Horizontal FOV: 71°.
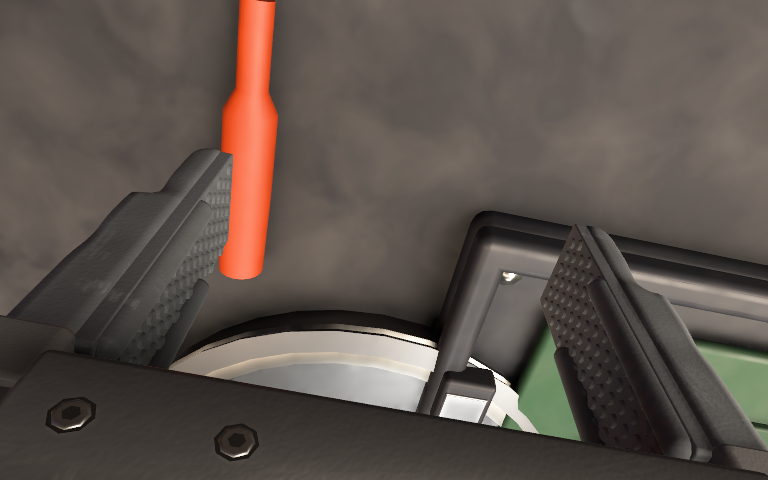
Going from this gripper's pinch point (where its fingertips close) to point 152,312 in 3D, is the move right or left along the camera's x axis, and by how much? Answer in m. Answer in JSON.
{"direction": "left", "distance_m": 0.047}

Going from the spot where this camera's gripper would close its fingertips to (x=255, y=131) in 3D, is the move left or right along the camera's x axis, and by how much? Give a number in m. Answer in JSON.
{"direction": "left", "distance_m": 0.059}

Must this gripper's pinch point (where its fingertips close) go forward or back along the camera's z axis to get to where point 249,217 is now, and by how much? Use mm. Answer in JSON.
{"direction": "forward", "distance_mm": 97}

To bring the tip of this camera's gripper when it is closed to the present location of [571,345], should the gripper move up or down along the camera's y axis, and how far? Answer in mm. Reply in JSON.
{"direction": "down", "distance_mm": 29}

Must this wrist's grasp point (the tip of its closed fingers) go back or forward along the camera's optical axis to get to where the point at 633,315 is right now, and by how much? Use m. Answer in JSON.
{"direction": "back", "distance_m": 0.038}

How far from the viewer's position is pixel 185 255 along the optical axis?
107 millimetres

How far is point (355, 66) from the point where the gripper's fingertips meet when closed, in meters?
0.109

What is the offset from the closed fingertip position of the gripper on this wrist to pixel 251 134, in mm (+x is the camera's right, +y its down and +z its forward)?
(-61, -43, 76)

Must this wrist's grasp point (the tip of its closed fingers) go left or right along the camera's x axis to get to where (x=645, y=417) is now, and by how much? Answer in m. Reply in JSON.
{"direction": "right", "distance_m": 0.045}

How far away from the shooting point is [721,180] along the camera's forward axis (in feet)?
0.835

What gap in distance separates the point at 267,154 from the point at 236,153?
0.53 inches

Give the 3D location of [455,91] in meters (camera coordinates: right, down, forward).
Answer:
(0.032, -0.066, 0.237)

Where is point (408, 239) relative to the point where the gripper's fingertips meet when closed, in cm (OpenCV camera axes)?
(0.9, 0.2, 12.5)

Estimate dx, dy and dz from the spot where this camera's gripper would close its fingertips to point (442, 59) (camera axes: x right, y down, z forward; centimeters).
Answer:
(2.1, -7.5, 7.7)

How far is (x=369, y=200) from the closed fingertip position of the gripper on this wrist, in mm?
115

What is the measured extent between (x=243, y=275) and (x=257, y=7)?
4.93 inches

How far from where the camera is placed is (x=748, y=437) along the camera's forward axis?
0.090 m

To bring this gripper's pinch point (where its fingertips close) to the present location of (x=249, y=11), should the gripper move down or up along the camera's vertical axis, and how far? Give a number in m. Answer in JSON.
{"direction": "up", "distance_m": 0.087}

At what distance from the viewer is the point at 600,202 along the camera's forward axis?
0.263 meters
